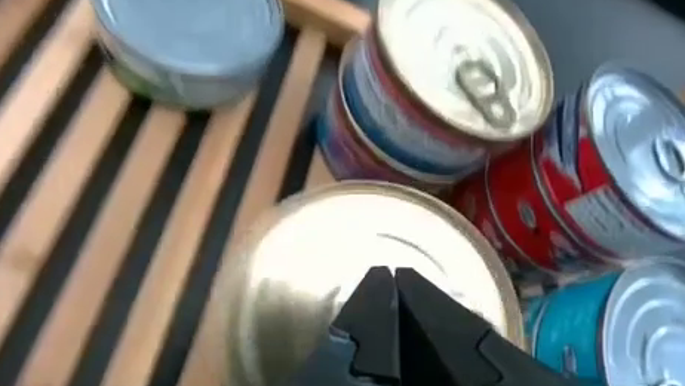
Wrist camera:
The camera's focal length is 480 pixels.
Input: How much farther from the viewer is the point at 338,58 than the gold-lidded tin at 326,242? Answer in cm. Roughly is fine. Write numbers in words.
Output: twelve centimetres
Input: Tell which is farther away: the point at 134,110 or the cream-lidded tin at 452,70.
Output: the point at 134,110
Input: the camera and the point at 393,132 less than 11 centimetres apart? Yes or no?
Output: no
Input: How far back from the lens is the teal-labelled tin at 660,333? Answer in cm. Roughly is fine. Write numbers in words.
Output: seventeen centimetres
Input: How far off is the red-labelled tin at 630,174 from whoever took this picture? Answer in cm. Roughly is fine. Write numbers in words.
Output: nineteen centimetres
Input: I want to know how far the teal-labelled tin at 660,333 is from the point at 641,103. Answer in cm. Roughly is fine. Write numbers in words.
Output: eleven centimetres
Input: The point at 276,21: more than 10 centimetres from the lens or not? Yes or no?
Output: yes
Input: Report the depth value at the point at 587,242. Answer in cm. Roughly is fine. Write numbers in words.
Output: twenty-one centimetres
